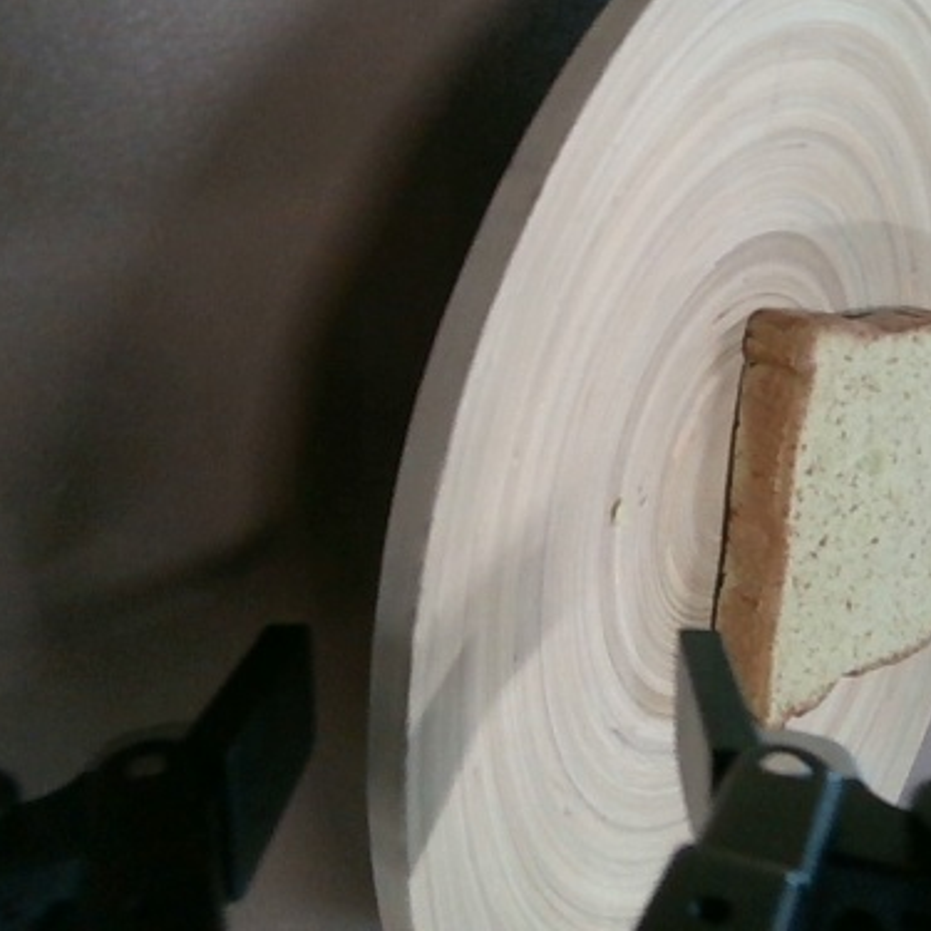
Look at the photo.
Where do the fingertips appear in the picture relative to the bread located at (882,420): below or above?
below
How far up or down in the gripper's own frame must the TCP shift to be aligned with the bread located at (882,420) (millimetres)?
31 up
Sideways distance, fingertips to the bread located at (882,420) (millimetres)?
104 to the right
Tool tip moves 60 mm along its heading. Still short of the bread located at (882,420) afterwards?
yes
